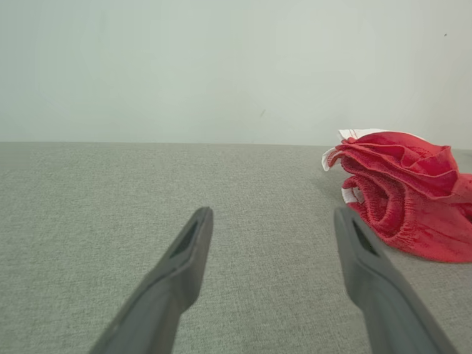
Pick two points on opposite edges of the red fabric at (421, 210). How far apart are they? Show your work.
Real span ≈ 7.8 cm
Endpoints: (392, 247), (457, 167)
Apparent span = √((457 - 392)² + (247 - 167)²) = 103 px
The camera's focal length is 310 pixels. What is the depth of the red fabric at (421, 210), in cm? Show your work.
Distance = focal length × real span / apparent span = 310 × 7.8 / 103 = 23.5 cm
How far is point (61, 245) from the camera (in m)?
0.213
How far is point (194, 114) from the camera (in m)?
0.549
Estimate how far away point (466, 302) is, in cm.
22.1
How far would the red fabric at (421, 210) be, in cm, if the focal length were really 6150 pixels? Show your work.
Distance = focal length × real span / apparent span = 6150 × 7.8 / 103 = 465.7 cm
